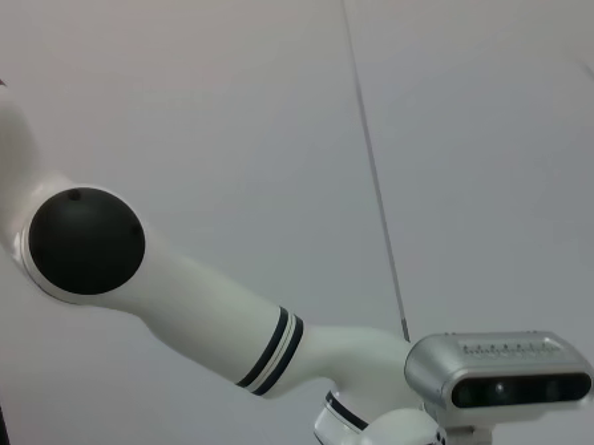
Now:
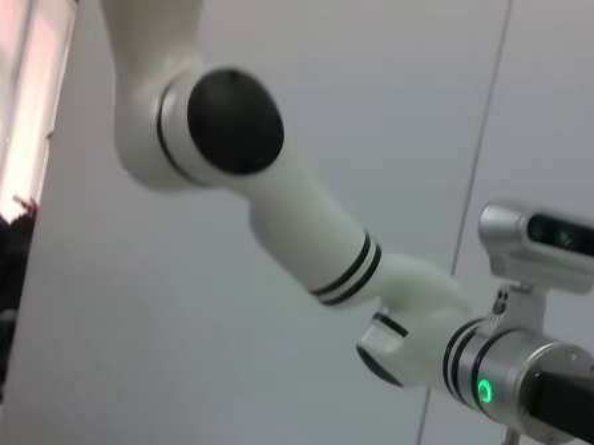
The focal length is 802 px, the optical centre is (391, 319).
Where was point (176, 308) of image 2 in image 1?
[149, 387]
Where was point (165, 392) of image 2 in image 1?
out of view
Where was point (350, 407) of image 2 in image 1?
hidden
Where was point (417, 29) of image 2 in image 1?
[259, 35]
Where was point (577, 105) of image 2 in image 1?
[439, 42]
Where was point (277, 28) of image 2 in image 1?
[127, 90]
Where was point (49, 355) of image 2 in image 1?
out of view
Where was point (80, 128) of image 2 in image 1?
out of view
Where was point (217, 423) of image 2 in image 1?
out of view
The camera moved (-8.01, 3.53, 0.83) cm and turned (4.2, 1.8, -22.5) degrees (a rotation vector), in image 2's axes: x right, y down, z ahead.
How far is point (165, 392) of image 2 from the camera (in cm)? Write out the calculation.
Same point in image 1: out of view, so can't triangulate
Estimated depth: about 84.8 cm
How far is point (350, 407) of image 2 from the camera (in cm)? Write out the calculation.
Same point in image 1: hidden, so can't triangulate
Estimated depth: about 87.6 cm
